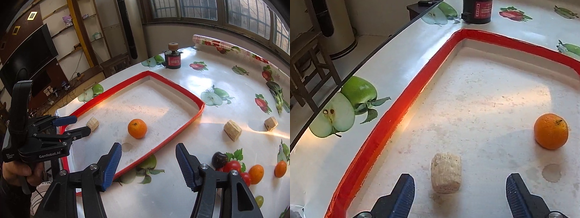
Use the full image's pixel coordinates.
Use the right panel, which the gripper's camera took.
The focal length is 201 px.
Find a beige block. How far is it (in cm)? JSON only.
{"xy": [446, 173], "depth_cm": 14.8}
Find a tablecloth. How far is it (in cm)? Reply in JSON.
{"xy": [551, 20], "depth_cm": 39.3}
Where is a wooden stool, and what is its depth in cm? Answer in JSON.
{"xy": [298, 50], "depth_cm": 92.4}
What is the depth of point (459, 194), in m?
0.161
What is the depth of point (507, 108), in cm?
22.0
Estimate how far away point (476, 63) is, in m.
0.268
